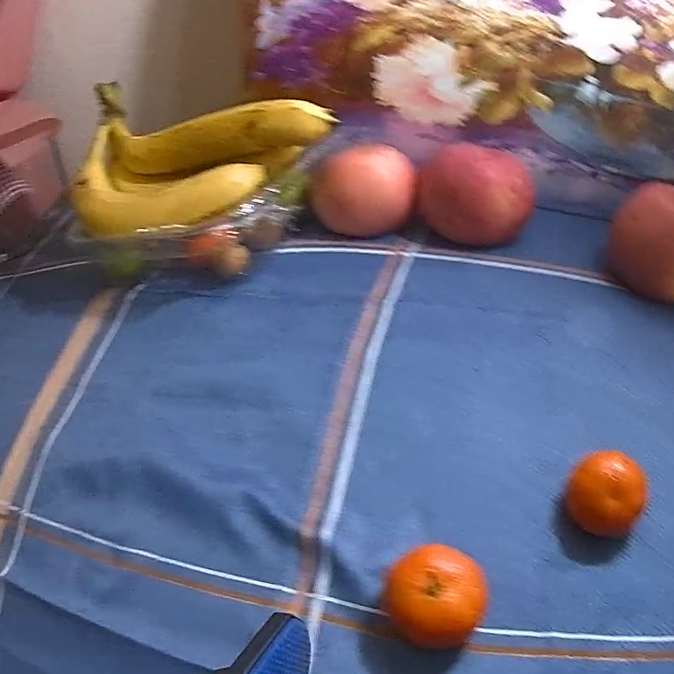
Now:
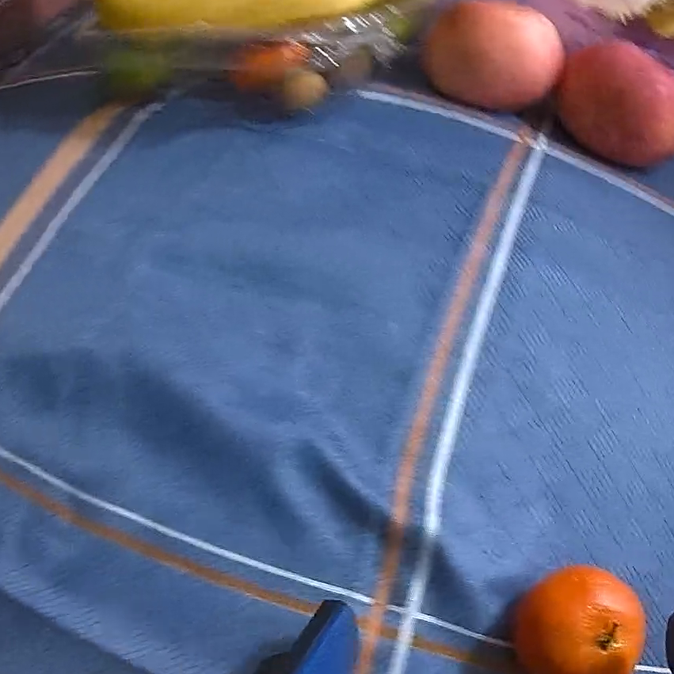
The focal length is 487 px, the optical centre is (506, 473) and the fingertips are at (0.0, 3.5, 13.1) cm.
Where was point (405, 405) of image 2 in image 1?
[311, 462]
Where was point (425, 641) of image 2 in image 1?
[330, 615]
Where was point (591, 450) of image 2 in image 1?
[451, 468]
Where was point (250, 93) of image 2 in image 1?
[199, 268]
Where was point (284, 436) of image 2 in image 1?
[236, 493]
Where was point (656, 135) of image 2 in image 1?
[493, 211]
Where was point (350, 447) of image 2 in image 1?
[278, 493]
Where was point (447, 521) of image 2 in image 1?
[340, 532]
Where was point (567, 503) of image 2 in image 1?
[432, 509]
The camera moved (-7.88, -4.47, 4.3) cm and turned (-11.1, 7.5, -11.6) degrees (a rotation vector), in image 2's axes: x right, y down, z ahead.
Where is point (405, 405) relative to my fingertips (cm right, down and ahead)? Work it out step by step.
In image 1: (311, 462)
Lens distortion: too large to triangulate
Depth ≈ 15.3 cm
Right of the camera = (x − centre x) × depth / focal length = (405 − 506) × 15.3 / 487 = -3.2 cm
Down from the camera = (y − centre y) × depth / focal length = (405 − 473) × 15.3 / 487 = -2.1 cm
From the fingertips = (right, down, depth) − fingertips = (-3.2, -2.1, 15.3) − (0.0, 3.5, 13.1) = (-3.2, -5.6, 2.2) cm
If I closed now, would that point be between the fingertips? no
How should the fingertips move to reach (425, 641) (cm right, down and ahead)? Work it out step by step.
In image 1: (330, 615)
Lens distortion: too large to triangulate
Depth ≈ 13.7 cm
Right of the camera ≈ -2.4 cm
Down from the camera ≈ 5.0 cm
From the fingertips = (right, down, depth) − fingertips = (-2.4, 5.0, 13.7) − (0.0, 3.5, 13.1) = (-2.4, 1.5, 0.6) cm
If I closed now, would that point be between the fingertips? maybe
